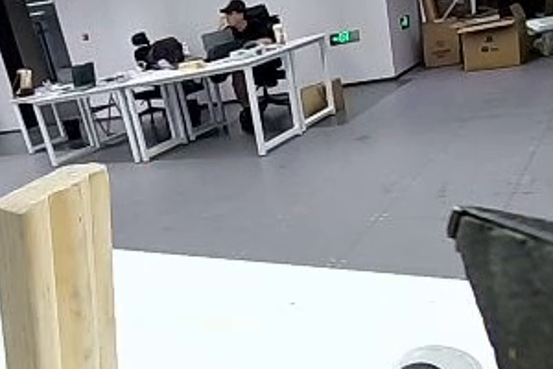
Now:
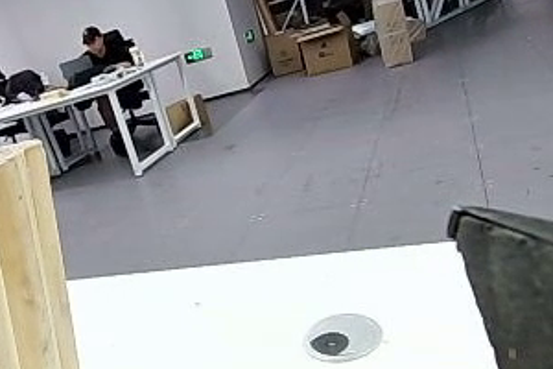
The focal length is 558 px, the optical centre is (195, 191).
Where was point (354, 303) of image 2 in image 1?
[459, 338]
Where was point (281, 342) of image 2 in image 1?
[370, 362]
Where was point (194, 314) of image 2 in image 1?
[282, 314]
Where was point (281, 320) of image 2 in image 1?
[372, 340]
